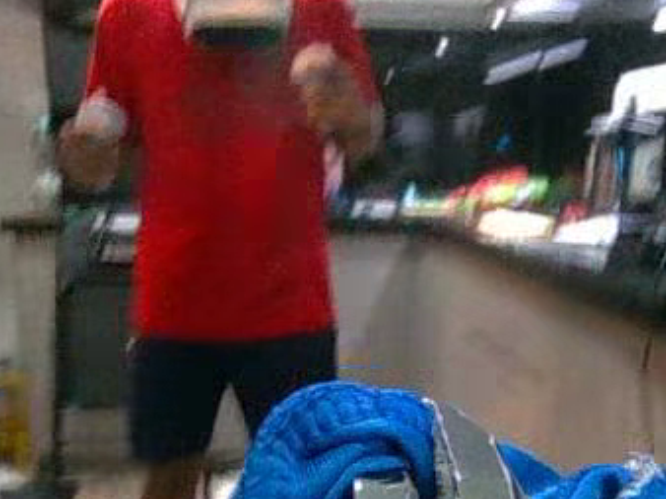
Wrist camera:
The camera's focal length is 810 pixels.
For my depth test, please say which of the point at 298,438 and the point at 67,154 is the farther object.
(A) the point at 67,154
(B) the point at 298,438
A
Are the camera and the point at 454,419 separated by more than 5 inches?
(A) No
(B) Yes
A
What's the distance from my viewpoint to the point at 404,460?
(A) 1.7 inches
(B) 3.6 inches
B
What's the depth of the point at 357,432 in this frame?
(A) 13.8 inches
(B) 3.8 inches
(C) 2.0 inches
(D) 7.2 inches
B
What's the z-distance of the point at 661,391 from the camera?
(A) 39.9 inches
(B) 86.2 inches
A
